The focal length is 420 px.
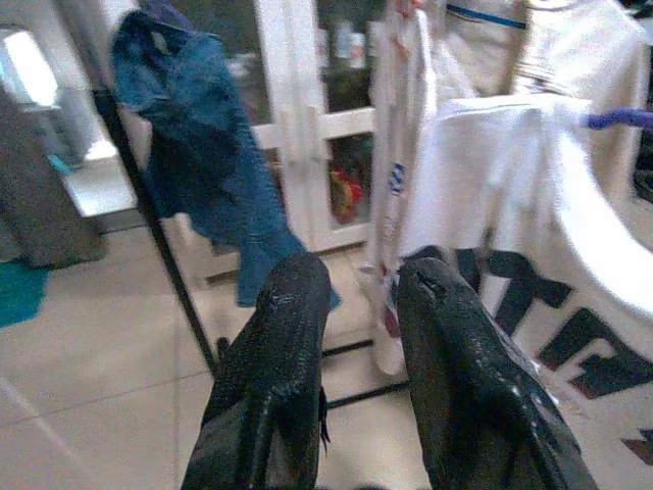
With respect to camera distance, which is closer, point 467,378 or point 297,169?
point 467,378

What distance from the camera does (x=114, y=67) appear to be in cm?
52.1

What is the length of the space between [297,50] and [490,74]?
17.81 inches

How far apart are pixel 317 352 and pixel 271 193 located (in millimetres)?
427

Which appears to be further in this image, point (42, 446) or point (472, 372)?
point (42, 446)

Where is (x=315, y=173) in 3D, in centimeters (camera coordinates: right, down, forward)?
(-3.9, -20.5, 109.5)

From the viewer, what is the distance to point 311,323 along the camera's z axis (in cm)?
7.3

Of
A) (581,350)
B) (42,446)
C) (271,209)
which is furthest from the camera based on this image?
(42,446)

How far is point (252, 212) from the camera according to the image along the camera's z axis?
1.646 ft

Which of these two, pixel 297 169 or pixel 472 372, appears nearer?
pixel 472 372

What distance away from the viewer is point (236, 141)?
46.5 cm

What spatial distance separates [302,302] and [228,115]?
1.351ft

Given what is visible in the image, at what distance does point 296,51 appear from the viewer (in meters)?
0.912

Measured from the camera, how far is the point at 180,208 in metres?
0.687

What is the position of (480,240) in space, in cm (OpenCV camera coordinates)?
(13.4, -0.9, 36.7)

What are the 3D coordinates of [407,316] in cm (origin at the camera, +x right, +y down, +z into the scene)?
(1.7, 1.5, 9.2)

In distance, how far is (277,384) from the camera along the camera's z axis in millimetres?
61

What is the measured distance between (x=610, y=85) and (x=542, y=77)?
11.1 centimetres

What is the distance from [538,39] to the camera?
55.1 cm

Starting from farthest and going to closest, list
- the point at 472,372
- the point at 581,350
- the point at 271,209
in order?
the point at 271,209 > the point at 581,350 > the point at 472,372

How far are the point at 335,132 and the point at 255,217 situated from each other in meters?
0.617

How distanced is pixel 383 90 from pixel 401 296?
584 mm

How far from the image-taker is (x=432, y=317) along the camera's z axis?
0.074 metres
